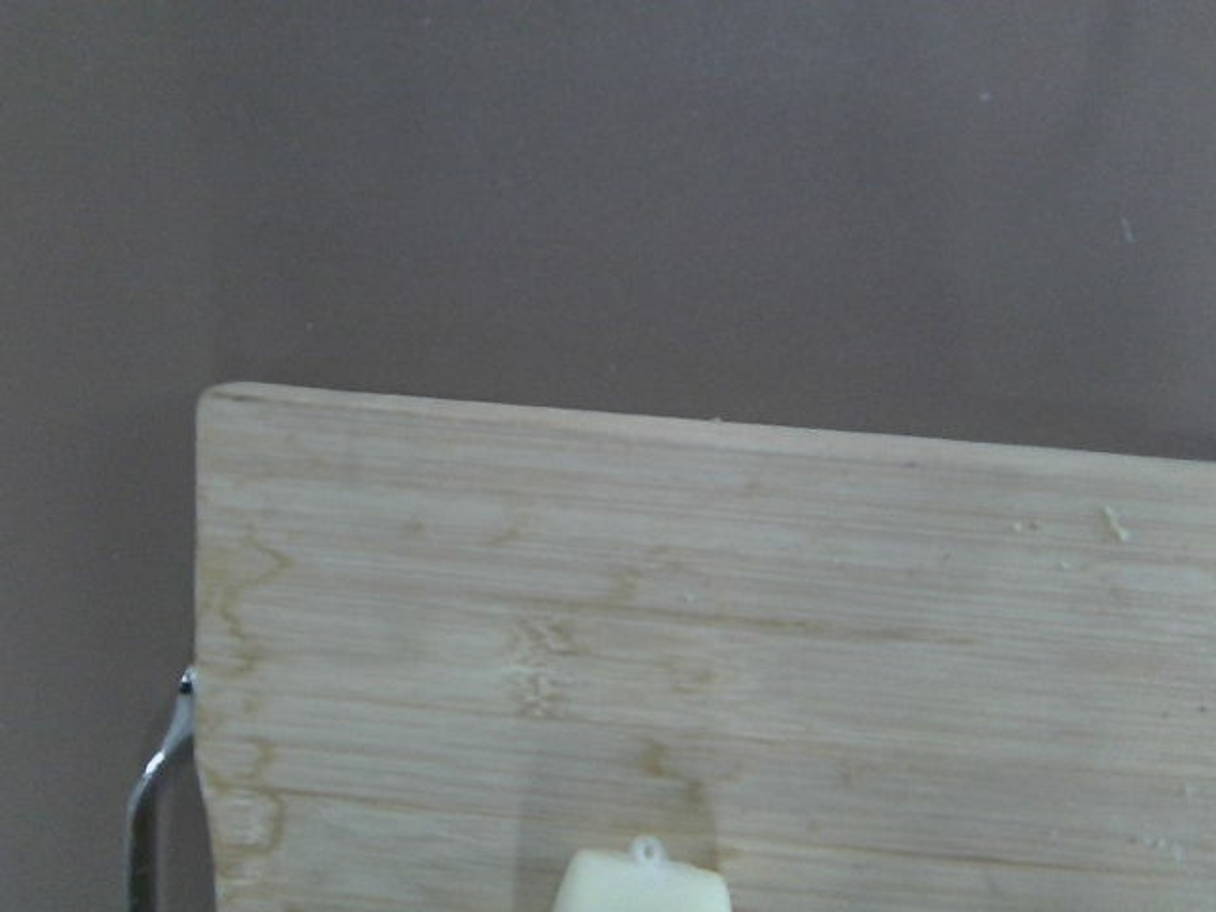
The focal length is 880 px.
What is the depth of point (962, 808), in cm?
18.0
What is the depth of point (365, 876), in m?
0.19
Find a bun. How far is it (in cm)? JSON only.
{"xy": [637, 886], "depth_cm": 17.6}
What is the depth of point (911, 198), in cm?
18.4
